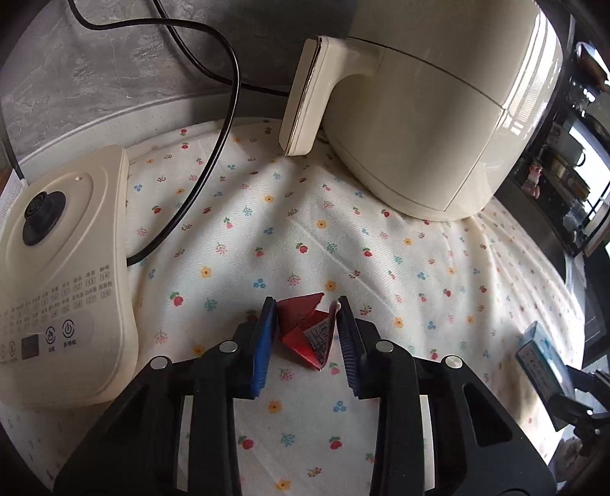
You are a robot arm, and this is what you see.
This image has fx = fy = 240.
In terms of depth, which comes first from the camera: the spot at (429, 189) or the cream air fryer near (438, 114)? The cream air fryer near (438, 114), it seems.
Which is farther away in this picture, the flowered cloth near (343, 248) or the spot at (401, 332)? My answer is the flowered cloth near (343, 248).
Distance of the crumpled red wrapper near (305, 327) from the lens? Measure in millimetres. Approximately 114 millimetres.
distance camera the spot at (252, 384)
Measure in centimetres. Estimated at 6.5 centimetres.
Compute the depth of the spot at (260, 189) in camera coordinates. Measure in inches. It's about 7.2 inches away.
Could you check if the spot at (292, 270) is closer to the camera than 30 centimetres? Yes
